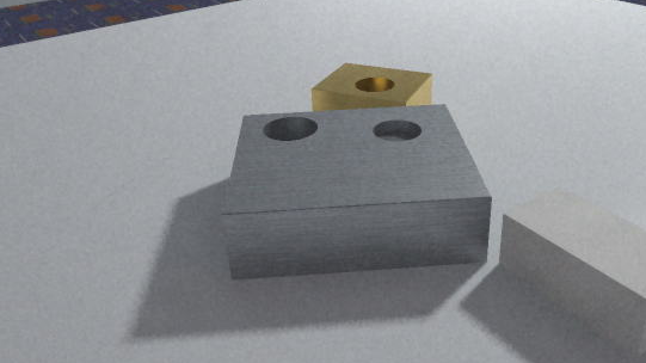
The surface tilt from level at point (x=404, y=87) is 0 deg.
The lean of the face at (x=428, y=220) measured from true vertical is 0 deg.
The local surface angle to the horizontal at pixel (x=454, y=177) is 0 deg.
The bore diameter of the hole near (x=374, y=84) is 2.8 cm.
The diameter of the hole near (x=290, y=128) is 3.3 cm.
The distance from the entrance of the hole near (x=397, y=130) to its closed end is 0.7 cm.
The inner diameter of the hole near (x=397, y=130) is 2.9 cm.
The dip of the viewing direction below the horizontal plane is 30 deg.
